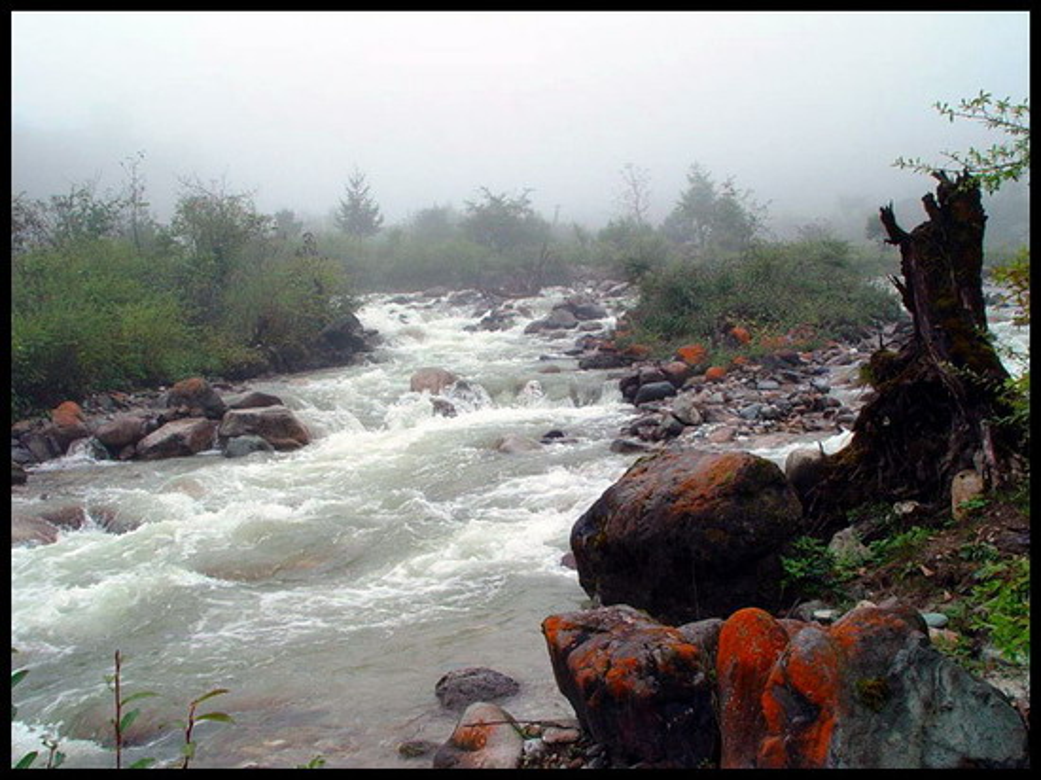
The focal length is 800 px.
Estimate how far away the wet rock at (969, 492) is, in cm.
481.6
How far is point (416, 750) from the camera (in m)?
4.262
